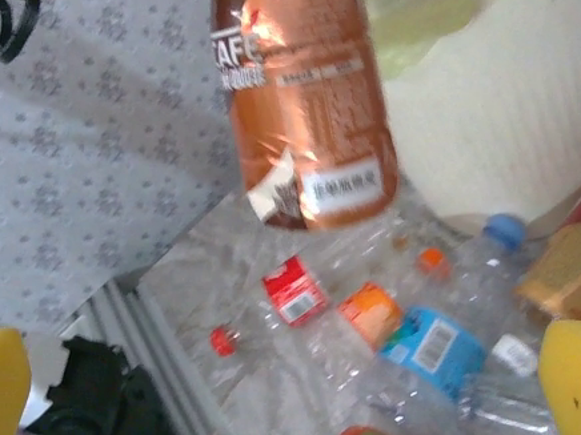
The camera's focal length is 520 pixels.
<question>If a finger tracing straight across the picture must touch the blue-labelled bottle located at (437, 346) before the brown bottle located at (297, 87), does it start from the left or right?</question>
<answer>right</answer>
<question>To approach the blue-labelled bottle located at (437, 346) from its side facing away from the gripper, should you come in from the left or right, in the camera's view?</question>
<answer>right</answer>
<question>Would it be a mistake to say the blue-labelled bottle located at (437, 346) is farther from the camera than the brown bottle located at (297, 87)?</question>
<answer>no</answer>
